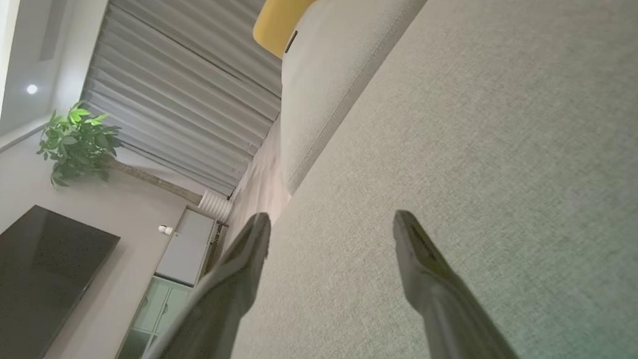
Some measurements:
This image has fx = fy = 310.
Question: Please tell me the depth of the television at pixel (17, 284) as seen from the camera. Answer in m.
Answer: about 2.06 m

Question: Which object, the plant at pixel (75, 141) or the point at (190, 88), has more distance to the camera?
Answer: the point at (190, 88)

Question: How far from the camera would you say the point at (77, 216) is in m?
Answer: about 2.87 m

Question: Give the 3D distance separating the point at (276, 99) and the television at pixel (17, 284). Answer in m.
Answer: about 3.01 m

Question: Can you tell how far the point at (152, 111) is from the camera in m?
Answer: about 3.88 m

